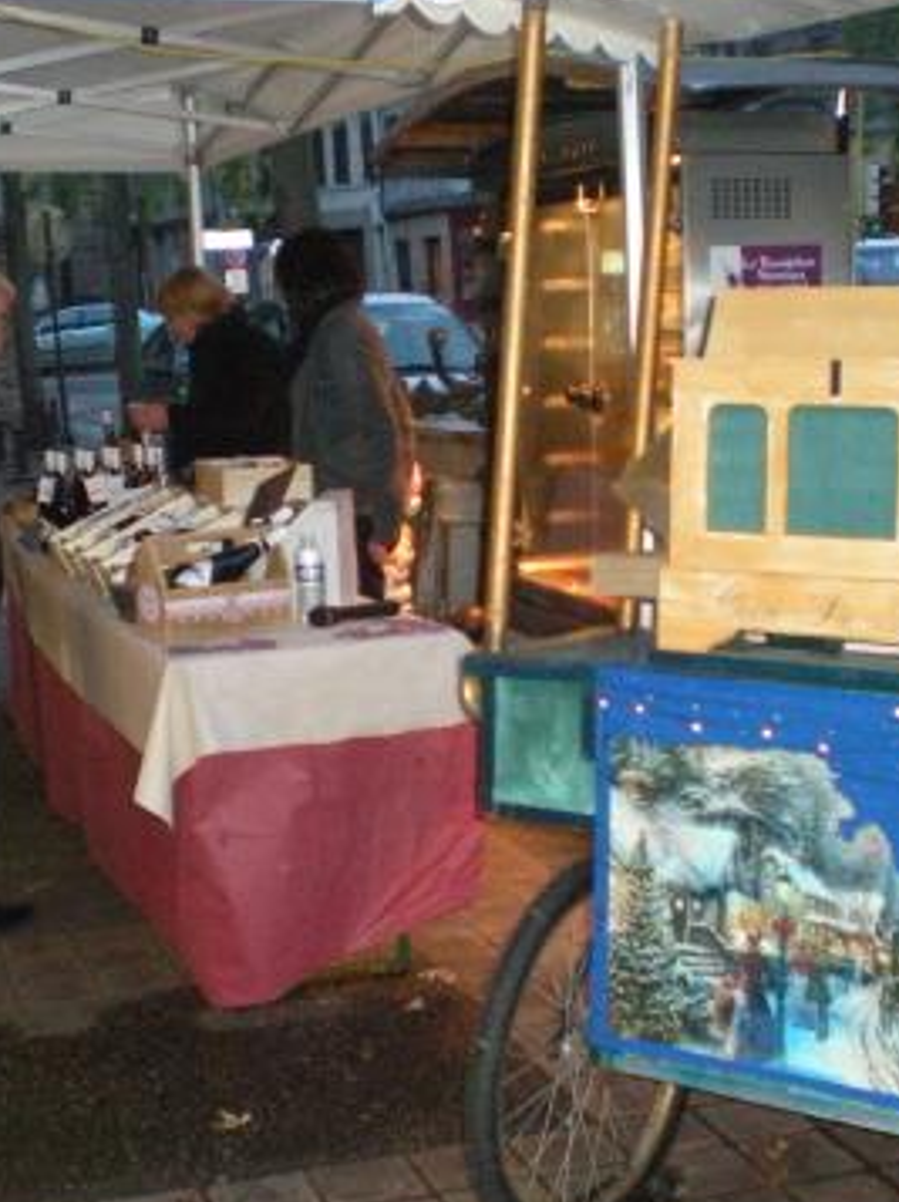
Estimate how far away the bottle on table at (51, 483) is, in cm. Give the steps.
Endpoints: (55, 449), (55, 526)
Physical size ≈ 27.9 cm
Size in pixels = 526 − 449 = 77 px
Focal length ≈ 1900 px
Distance = focal length × physical size / size in pixels = 1900 × 27.9 / 77 = 688.4 cm
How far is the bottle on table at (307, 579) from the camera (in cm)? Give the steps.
Endpoints: (307, 545), (309, 622)
Physical size ≈ 20.1 cm
Size in pixels = √((309 − 307)² + (622 − 545)²) = 77 px
Distance = focal length × physical size / size in pixels = 1900 × 20.1 / 77 = 496.0 cm
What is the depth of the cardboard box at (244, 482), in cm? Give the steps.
Endpoints: (193, 486), (313, 479)
Physical size ≈ 35.3 cm
Size in pixels = √((313 − 193)² + (486 − 479)²) = 120 px
Distance = focal length × physical size / size in pixels = 1900 × 35.3 / 120 = 558.9 cm
